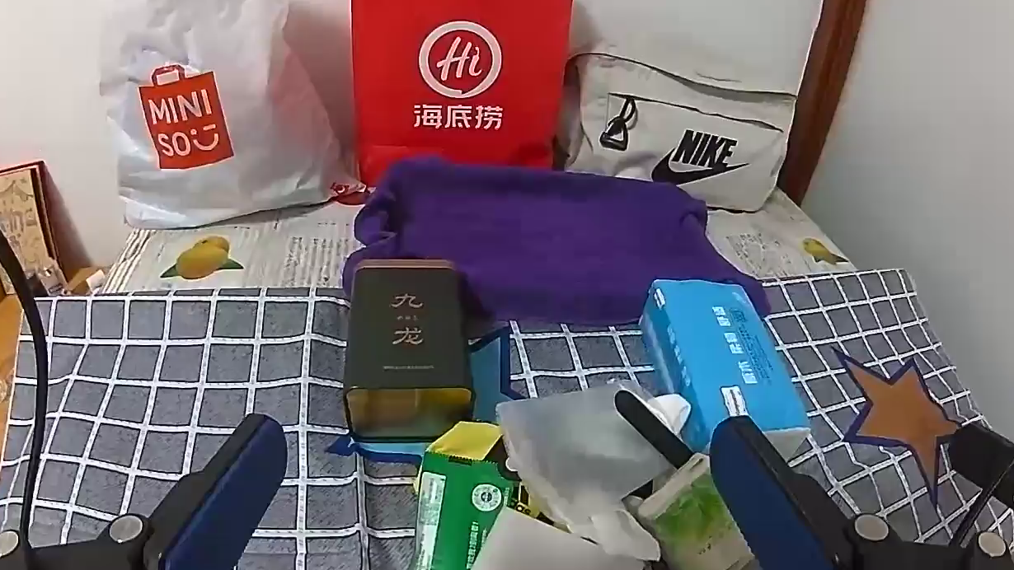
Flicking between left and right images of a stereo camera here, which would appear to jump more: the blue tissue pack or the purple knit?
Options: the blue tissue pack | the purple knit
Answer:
the blue tissue pack
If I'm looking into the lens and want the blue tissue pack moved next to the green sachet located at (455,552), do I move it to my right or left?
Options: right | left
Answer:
right
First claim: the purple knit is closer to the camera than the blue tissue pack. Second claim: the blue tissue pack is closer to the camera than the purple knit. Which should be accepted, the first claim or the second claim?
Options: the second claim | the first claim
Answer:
the second claim
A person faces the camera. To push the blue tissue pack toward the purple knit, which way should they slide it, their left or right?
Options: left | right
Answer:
right
